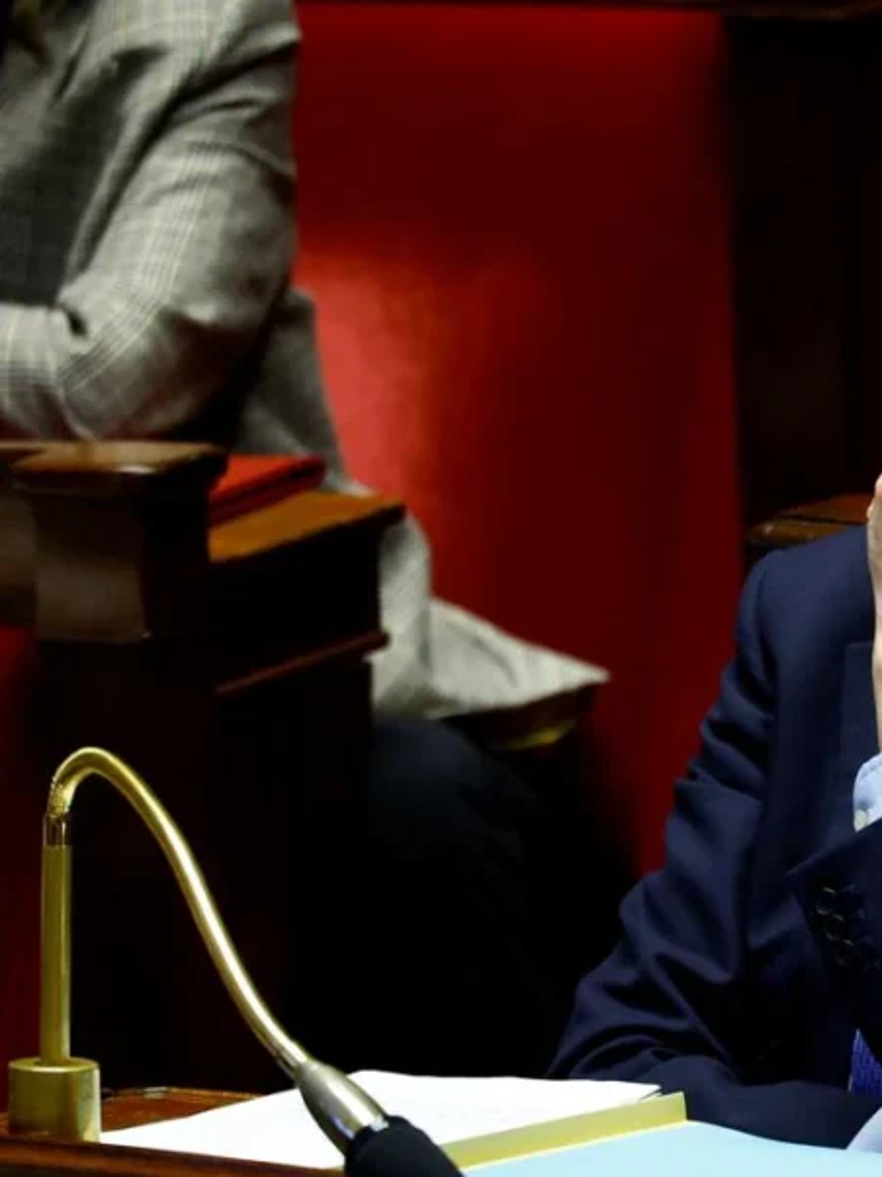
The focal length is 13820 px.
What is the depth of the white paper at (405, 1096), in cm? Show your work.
Edge pixels: (99, 1142), (656, 1086)
Real size ≈ 31.5 cm
Size in pixels = √((656 - 99)² + (1142 - 1086)²) = 560 px
Distance = focal length × real size / size in pixels = 13820 × 31.5 / 560 = 777.4 cm
